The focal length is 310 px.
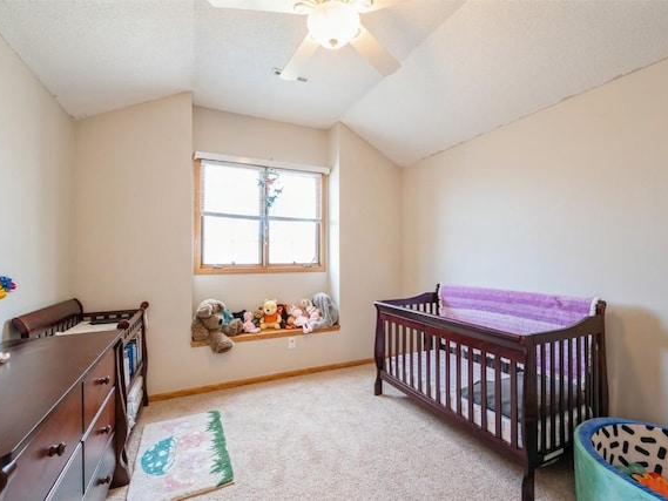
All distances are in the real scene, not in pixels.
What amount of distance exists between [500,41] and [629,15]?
561 mm

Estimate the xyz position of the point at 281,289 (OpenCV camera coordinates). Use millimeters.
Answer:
(-563, 407, 3188)

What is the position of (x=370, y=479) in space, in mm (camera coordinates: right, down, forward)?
(185, 1195, 1605)

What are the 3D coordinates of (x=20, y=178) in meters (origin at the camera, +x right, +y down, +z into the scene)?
(-1.73, -0.39, 1.61)

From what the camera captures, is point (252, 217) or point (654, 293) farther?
point (252, 217)

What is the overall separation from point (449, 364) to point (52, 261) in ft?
8.84

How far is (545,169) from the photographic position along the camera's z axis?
2236 mm

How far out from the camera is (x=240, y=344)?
2.73 m

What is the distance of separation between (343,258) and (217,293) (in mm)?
1300

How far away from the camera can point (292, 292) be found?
325 cm

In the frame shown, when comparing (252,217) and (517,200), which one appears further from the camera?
(252,217)

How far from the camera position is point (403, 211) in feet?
11.8

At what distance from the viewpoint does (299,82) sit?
2.51m

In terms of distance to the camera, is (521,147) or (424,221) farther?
(424,221)

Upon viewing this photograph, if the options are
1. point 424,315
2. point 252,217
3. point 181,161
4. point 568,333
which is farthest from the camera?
point 252,217

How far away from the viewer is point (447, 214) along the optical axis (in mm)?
3015

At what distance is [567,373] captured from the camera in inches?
70.8

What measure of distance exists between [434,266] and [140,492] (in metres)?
2.80

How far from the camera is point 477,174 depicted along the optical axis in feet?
8.95

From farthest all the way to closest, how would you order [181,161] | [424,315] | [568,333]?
[181,161], [424,315], [568,333]

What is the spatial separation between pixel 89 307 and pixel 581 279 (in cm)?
347

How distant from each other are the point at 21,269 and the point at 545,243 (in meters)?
3.28

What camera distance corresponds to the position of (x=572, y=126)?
2081 mm
